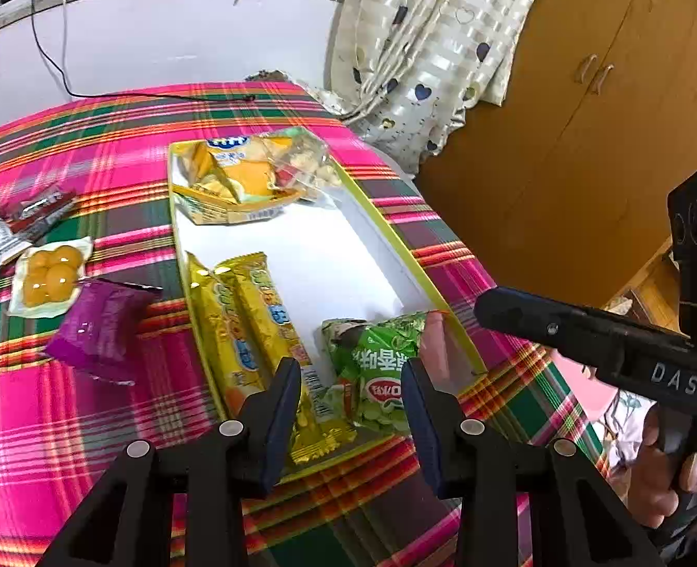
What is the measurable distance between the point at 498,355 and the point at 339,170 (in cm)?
21.7

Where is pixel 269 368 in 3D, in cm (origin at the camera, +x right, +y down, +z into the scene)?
(-4.1, 4.4, 15.9)

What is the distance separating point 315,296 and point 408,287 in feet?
0.226

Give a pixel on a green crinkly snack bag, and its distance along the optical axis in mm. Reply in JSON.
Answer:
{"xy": [375, 368], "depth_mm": 146}

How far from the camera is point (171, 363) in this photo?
0.161 meters

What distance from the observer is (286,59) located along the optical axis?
0.643 metres

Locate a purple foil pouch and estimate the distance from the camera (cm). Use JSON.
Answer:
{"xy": [98, 332], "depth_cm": 12.6}

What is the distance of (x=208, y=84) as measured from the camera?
0.448m

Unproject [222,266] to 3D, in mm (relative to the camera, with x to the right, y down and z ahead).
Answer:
(-83, -12, 198)

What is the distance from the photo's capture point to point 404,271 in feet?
0.778

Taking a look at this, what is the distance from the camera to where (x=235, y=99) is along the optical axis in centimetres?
41.6

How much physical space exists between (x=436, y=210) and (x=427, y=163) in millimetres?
171

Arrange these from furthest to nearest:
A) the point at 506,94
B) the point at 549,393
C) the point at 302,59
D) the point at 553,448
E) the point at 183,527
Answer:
the point at 506,94 → the point at 302,59 → the point at 549,393 → the point at 183,527 → the point at 553,448

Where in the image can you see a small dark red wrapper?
[41, 207]

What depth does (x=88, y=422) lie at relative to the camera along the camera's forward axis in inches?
4.70

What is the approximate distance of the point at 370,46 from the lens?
61.8 centimetres

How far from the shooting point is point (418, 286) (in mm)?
227

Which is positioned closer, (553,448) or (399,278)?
(553,448)

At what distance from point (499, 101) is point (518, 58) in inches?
6.43

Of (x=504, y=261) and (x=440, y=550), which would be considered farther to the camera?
(x=504, y=261)
